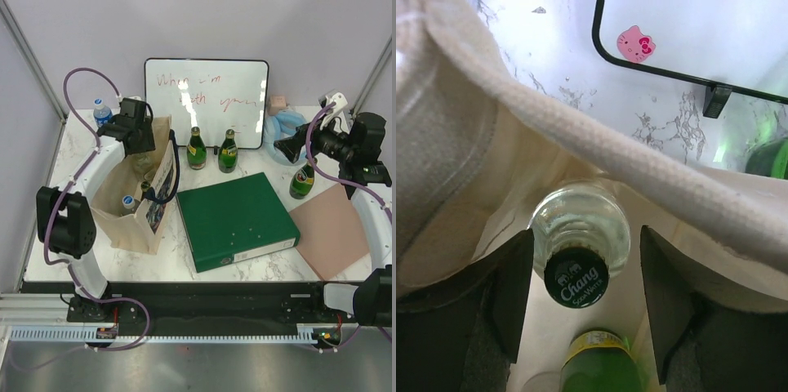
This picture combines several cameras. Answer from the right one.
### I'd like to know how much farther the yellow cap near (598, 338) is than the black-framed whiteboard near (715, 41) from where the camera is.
5.2 cm

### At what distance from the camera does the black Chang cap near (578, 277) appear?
13.0 cm

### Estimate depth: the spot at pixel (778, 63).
24.2 cm

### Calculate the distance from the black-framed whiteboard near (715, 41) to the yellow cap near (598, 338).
26.3 cm

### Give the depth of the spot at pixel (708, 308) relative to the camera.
6.7 cm

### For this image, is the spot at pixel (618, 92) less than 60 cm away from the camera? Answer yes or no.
yes

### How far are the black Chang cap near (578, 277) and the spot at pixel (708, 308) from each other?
7.0 cm

